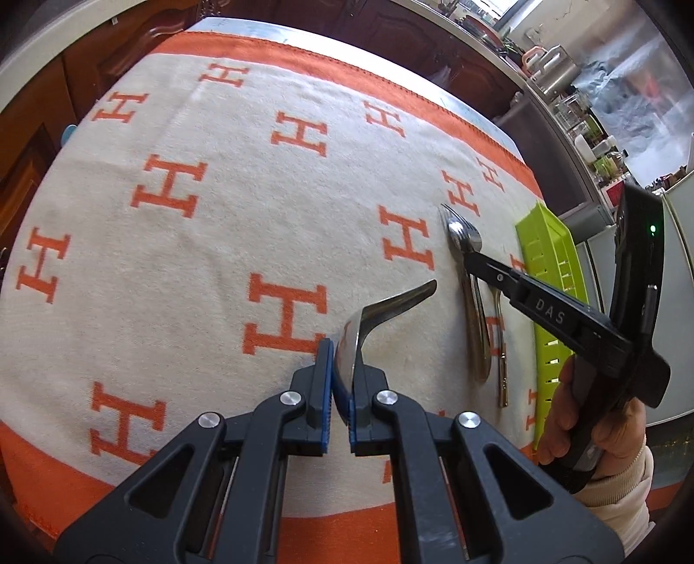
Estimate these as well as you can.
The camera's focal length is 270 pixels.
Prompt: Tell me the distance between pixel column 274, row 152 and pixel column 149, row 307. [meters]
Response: Approximately 0.136 meters

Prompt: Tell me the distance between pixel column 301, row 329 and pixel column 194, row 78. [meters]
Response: Approximately 0.250 meters

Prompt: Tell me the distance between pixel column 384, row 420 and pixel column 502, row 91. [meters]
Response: Approximately 1.269 meters

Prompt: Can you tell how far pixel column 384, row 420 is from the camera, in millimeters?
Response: Approximately 74 millimeters

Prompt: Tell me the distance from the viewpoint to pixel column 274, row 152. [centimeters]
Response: Approximately 17.9 centimeters

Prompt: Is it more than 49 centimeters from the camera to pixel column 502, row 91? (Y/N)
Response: Y

